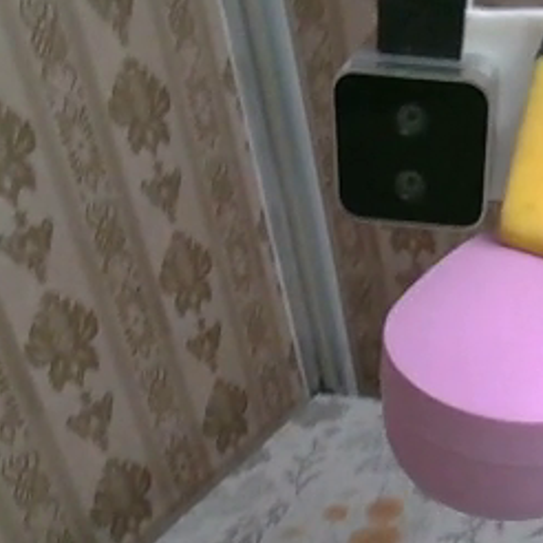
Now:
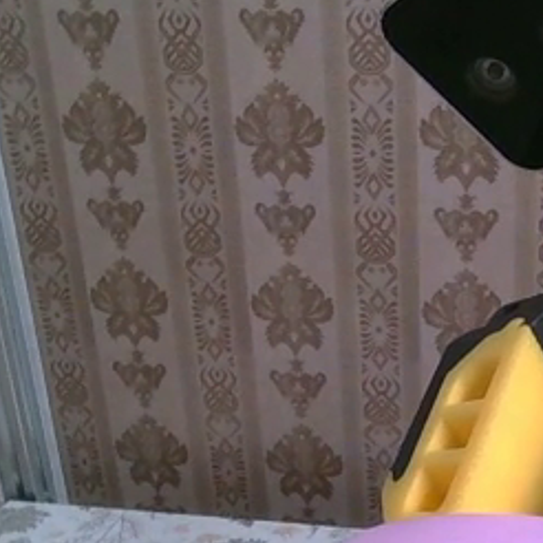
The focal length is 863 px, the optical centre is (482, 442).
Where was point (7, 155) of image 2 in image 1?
[307, 96]
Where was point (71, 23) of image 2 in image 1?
out of view
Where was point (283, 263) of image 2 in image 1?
out of view
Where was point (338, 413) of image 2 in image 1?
out of view
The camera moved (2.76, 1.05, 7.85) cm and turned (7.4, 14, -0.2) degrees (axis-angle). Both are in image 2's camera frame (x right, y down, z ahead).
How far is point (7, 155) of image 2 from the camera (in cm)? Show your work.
In image 1: (307, 96)
Lens distortion: too large to triangulate
Depth ≈ 67.4 cm
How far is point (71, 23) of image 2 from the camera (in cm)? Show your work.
In image 1: out of view, so can't triangulate
Depth ≈ 62.8 cm
